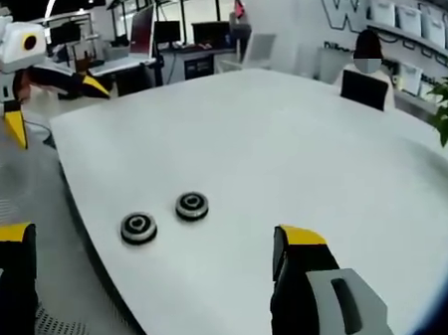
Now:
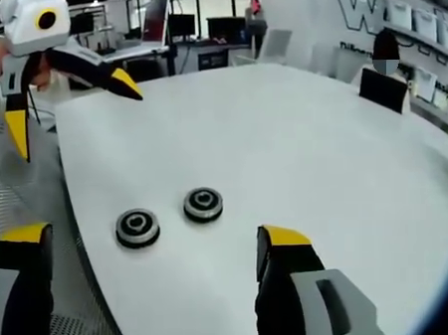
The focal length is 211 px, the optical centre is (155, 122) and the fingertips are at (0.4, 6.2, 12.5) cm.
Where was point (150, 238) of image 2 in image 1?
[149, 235]
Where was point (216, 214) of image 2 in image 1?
[203, 213]
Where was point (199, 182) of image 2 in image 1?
[187, 185]
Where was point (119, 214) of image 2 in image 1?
[123, 217]
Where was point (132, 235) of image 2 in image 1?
[134, 233]
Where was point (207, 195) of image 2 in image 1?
[195, 198]
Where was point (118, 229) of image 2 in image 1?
[123, 229]
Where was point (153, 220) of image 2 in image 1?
[151, 221]
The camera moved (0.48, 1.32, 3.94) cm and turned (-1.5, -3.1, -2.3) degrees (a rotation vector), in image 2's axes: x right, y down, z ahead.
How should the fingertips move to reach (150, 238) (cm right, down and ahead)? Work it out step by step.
In image 1: (149, 235)
Lens distortion: too large to triangulate
Depth by eye ≈ 17.3 cm
Right of the camera ≈ -0.4 cm
Down from the camera ≈ 10.6 cm
From the fingertips = (right, down, depth) - fingertips = (-0.4, 10.6, 17.3) - (0.4, 6.2, 12.5) = (-0.8, 4.4, 4.8) cm
Between the fingers? no
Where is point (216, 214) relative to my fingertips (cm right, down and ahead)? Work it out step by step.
In image 1: (203, 213)
Lens distortion: too large to triangulate
Depth by eye ≈ 19.3 cm
Right of the camera ≈ 6.2 cm
Down from the camera ≈ 9.3 cm
From the fingertips = (right, down, depth) - fingertips = (6.2, 9.3, 19.3) - (0.4, 6.2, 12.5) = (5.8, 3.1, 6.8) cm
Between the fingers? no
